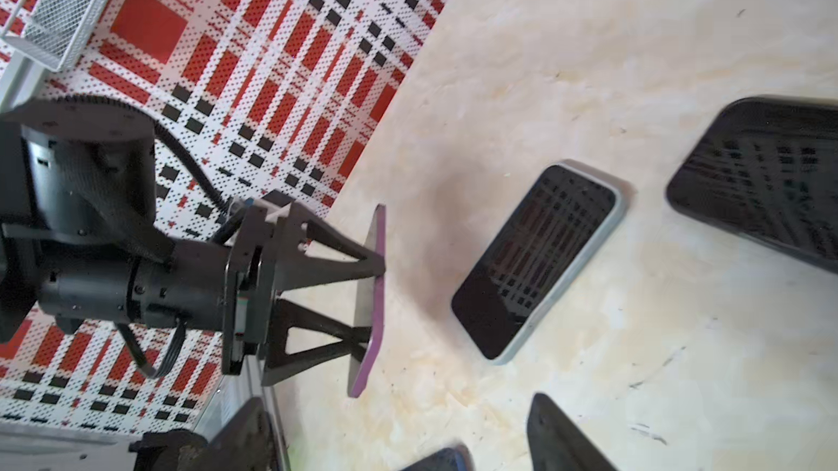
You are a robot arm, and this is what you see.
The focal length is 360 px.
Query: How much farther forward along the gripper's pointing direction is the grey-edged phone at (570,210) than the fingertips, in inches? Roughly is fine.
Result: Roughly 7 inches
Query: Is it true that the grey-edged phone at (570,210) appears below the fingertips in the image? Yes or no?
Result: No
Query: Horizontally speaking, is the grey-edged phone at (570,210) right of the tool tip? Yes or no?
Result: Yes
